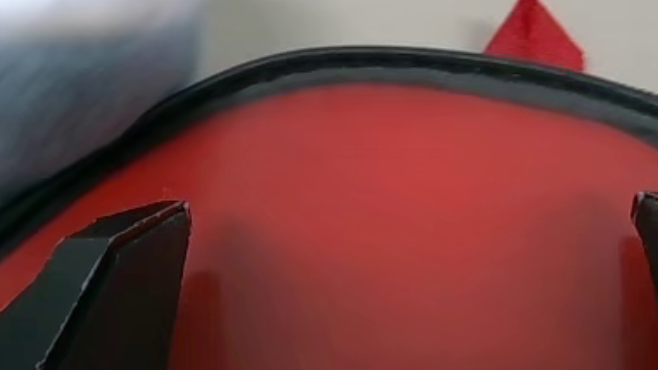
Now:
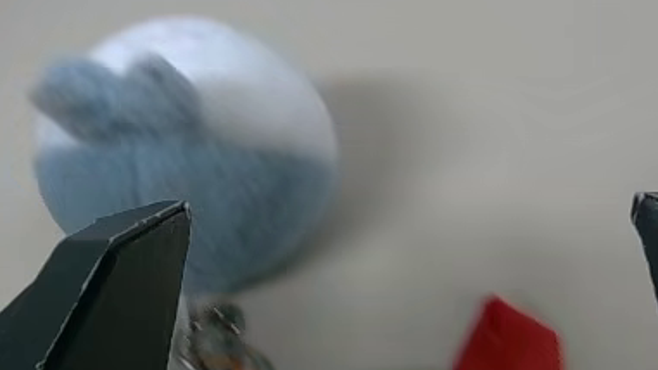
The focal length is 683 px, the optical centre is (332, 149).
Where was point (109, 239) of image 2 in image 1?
on the gripper
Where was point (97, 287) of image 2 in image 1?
on the gripper
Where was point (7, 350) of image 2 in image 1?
on the gripper
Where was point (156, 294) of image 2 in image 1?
on the gripper
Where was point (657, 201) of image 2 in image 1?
on the gripper
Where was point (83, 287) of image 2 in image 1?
on the gripper
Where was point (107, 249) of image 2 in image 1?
on the gripper
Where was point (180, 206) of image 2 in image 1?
on the gripper
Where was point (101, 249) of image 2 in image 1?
on the gripper
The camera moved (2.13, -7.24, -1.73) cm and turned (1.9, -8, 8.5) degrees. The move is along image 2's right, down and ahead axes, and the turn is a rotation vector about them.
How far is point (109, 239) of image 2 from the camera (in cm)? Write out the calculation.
In image 1: it moves with the camera, so can't triangulate
Depth ≈ 7.8 cm
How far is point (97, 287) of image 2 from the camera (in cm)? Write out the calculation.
In image 1: it moves with the camera, so can't triangulate
Depth ≈ 7.0 cm
